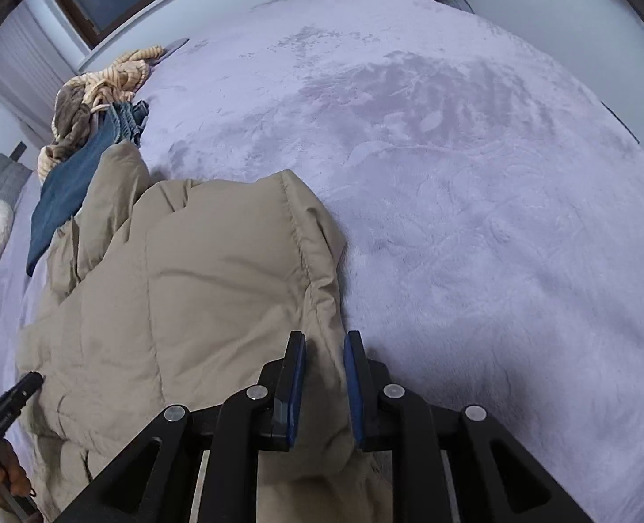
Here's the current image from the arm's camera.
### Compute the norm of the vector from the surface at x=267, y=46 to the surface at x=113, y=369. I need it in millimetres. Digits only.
616

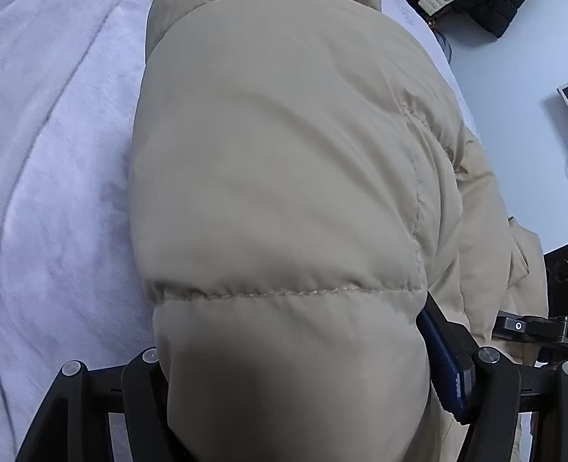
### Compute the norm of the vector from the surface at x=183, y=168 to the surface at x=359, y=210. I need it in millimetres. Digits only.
47

